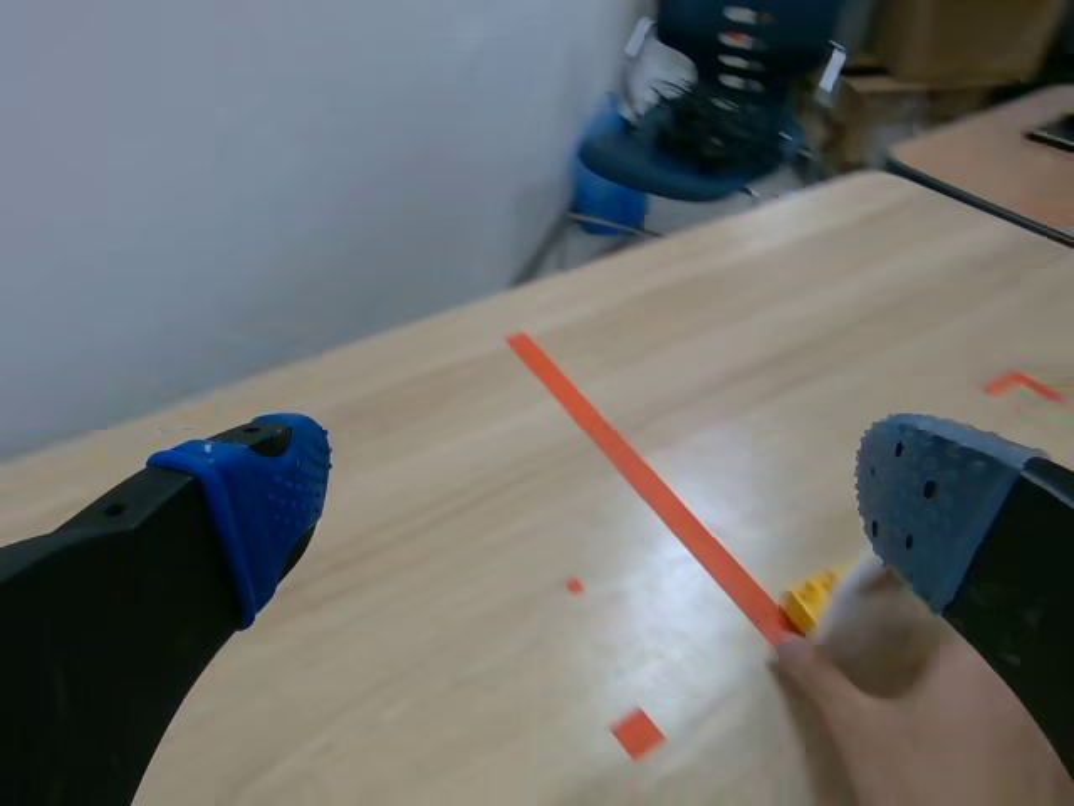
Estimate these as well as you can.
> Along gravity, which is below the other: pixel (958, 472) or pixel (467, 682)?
pixel (467, 682)
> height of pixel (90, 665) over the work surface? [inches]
11.1 in
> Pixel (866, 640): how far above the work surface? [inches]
1.9 in
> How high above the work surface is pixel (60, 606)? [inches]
11.4 in
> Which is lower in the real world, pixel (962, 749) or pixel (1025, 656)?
pixel (962, 749)
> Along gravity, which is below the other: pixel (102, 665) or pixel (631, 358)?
pixel (631, 358)
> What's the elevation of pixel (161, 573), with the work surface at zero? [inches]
11.0 in
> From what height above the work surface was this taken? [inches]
13.6 in
